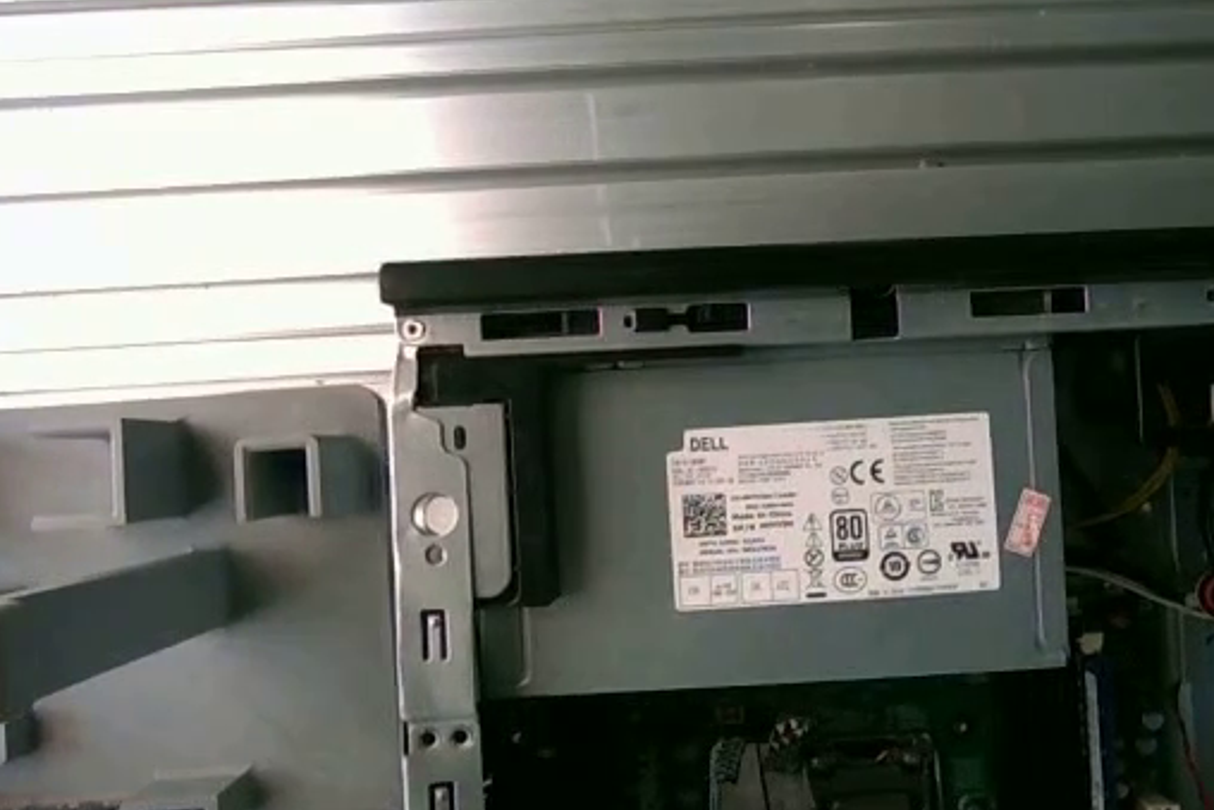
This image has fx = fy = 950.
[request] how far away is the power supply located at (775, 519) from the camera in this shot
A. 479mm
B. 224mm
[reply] B. 224mm
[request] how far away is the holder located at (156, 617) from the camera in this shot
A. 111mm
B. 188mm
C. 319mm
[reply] C. 319mm
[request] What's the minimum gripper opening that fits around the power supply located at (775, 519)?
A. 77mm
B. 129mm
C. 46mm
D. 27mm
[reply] A. 77mm
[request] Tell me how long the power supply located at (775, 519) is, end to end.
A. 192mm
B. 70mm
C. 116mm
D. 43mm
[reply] C. 116mm
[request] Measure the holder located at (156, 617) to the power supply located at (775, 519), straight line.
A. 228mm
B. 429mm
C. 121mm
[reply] A. 228mm
